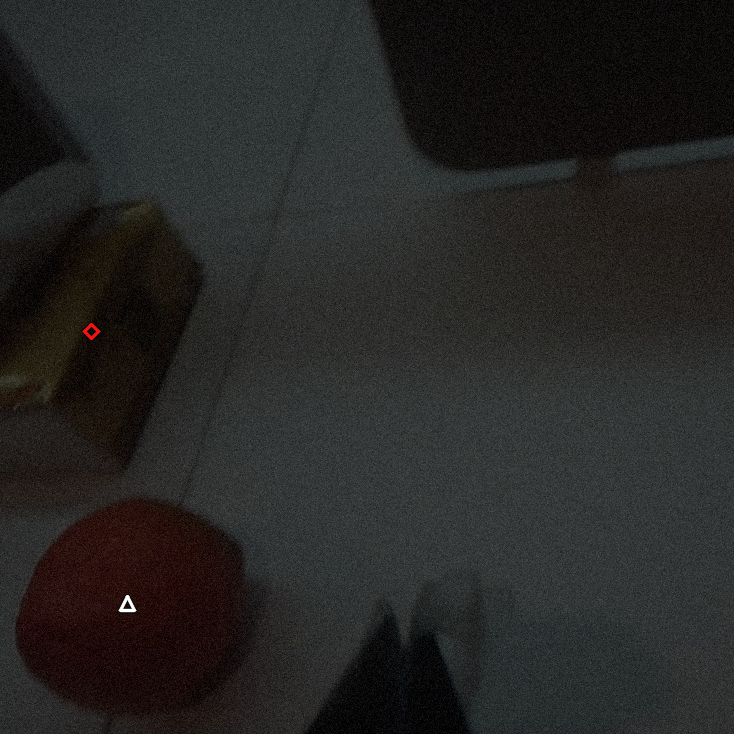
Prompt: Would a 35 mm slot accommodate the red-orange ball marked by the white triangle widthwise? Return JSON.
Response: {"answer": false}

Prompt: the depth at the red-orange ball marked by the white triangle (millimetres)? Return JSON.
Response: {"answer_mm": 221}

